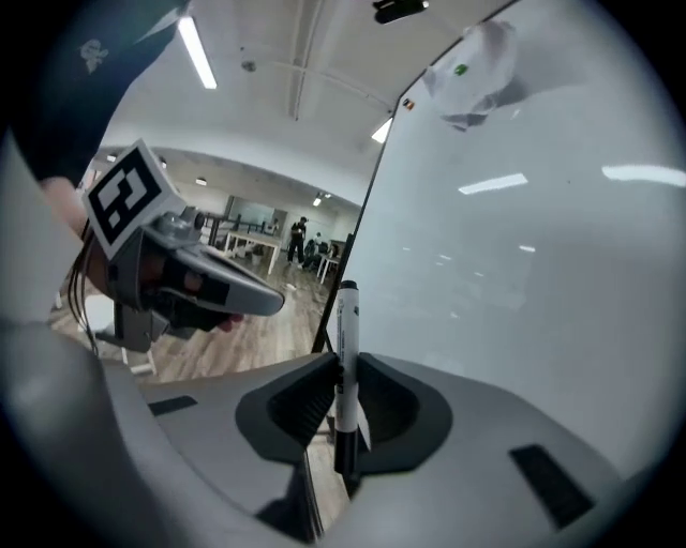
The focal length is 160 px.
(1) How far does the camera sit from the surface at (364, 138)?
Solution: The distance from the camera to the surface at (364, 138) is 266.7 cm.
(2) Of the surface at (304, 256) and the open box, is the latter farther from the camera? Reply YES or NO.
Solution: I can't tell, because I don't see any open box.
(3) Find the whiteboard marker and give the pixel.
Solution: (345, 343)
